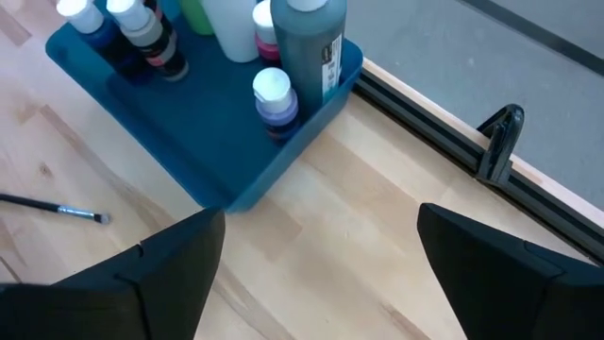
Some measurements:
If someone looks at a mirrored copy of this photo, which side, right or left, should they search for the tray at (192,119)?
right
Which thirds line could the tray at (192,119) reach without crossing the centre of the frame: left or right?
left
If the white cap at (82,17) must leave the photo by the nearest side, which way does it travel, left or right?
left
